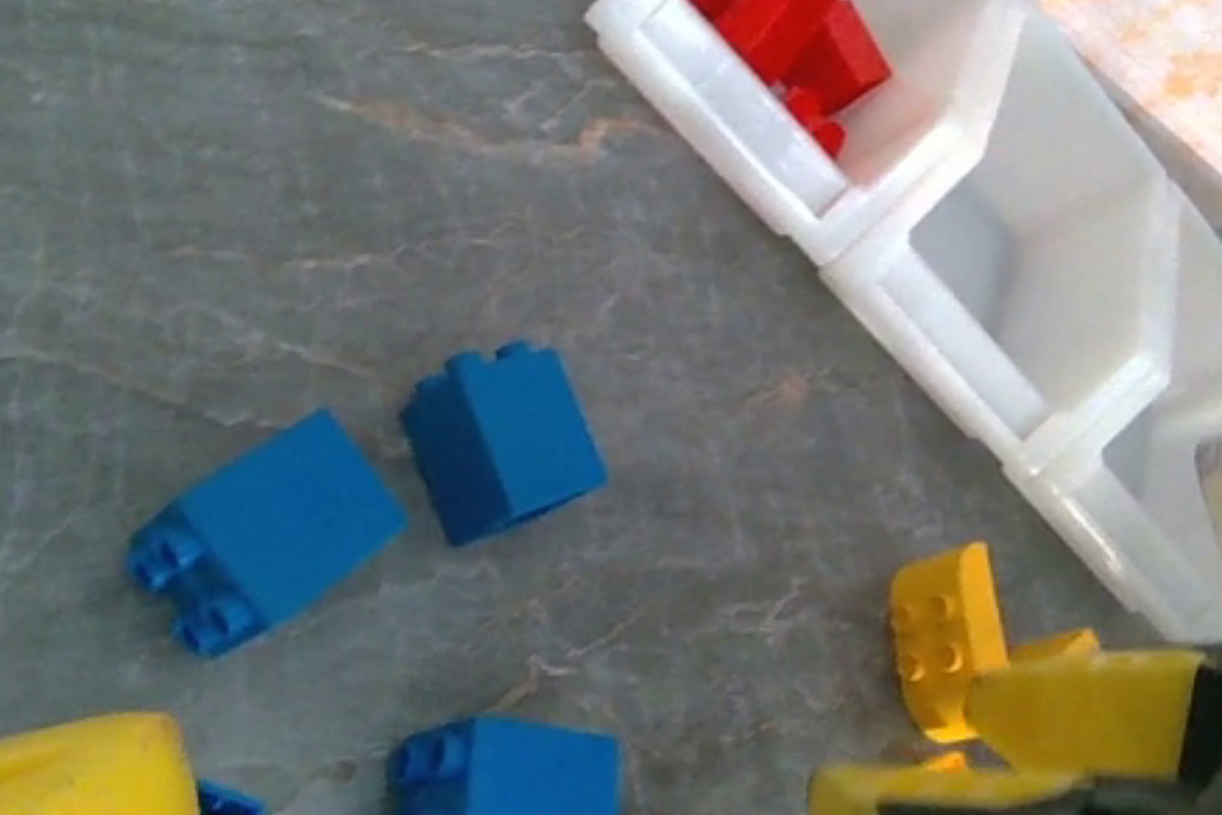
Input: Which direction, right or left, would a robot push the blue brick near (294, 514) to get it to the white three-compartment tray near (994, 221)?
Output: Right.
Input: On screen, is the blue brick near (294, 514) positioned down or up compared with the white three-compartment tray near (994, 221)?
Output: Down.
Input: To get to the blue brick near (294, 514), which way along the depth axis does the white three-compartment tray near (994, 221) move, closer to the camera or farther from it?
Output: Closer.
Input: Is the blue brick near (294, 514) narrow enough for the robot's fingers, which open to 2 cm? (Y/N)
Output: N.
